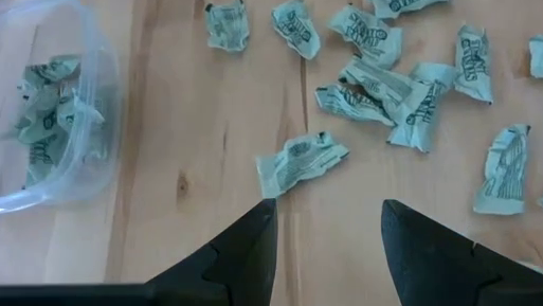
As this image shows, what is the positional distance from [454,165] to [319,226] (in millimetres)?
87

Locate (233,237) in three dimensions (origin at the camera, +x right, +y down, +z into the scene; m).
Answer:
(-0.008, 0.019, 0.078)

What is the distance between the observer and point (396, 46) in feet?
0.721

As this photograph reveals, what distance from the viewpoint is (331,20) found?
0.761 feet

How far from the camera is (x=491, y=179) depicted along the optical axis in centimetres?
18.0

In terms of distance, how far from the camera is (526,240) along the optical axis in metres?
0.170

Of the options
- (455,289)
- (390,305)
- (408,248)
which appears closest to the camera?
(455,289)

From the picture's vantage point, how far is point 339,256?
0.191m

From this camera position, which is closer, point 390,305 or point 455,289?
point 455,289

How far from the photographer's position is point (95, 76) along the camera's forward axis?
273mm

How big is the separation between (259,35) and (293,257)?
0.520ft

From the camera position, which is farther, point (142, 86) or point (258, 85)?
point (142, 86)

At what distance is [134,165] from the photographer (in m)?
0.242

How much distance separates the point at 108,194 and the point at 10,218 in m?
0.075

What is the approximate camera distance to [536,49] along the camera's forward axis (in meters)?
0.194

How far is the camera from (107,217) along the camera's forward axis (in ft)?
0.768

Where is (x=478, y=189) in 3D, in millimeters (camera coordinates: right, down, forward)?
(117, 20, 183)

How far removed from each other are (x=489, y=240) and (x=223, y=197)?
15.5cm

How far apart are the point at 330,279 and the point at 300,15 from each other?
0.583 ft

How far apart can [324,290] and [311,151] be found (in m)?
0.080

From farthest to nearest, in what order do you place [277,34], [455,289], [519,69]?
[277,34], [519,69], [455,289]

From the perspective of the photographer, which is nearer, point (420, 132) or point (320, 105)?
point (420, 132)

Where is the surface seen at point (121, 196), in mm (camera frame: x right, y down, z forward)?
(-100, 29, 237)
